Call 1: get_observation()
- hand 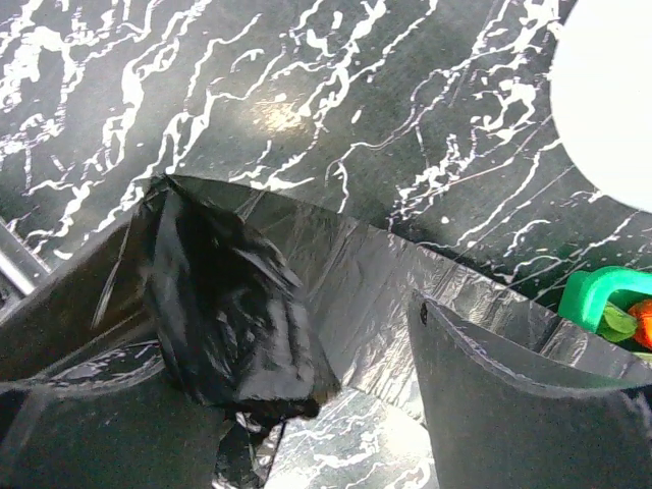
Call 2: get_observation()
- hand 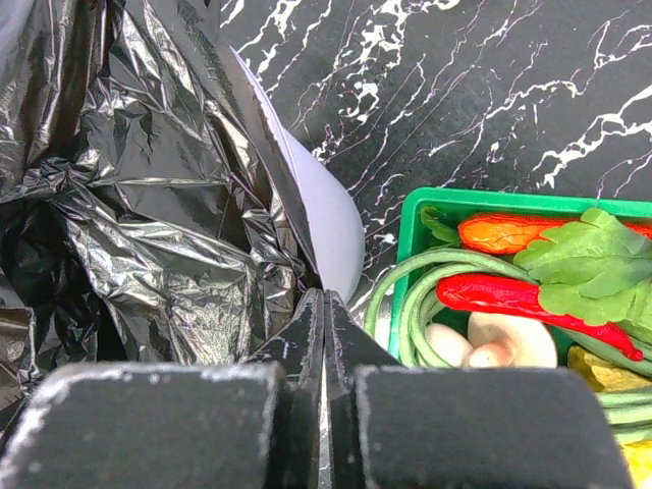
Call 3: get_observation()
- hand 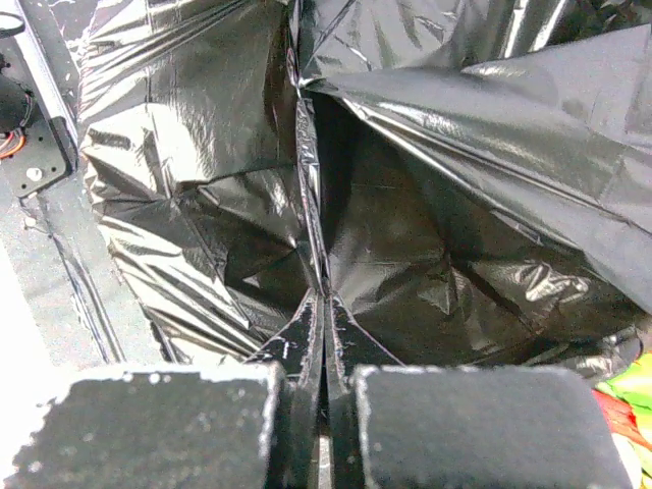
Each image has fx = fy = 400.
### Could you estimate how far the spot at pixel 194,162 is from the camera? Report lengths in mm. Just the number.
162

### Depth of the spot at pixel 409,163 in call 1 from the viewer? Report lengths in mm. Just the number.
299

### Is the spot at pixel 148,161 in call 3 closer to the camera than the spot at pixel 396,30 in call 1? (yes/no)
Yes

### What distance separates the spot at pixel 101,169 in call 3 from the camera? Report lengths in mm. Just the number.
153

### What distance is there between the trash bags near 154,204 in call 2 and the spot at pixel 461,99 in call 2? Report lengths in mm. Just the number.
304

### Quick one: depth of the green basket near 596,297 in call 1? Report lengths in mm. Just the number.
238

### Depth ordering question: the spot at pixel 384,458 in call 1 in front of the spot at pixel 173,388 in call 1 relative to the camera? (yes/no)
No

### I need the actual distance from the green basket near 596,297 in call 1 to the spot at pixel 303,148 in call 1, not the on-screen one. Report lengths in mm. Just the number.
220

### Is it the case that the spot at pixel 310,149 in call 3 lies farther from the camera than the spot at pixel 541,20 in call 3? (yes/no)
No

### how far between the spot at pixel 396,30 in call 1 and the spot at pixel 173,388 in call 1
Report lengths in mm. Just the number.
285

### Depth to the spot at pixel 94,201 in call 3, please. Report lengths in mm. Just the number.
152

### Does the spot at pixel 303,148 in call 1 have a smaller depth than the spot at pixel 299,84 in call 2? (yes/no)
Yes

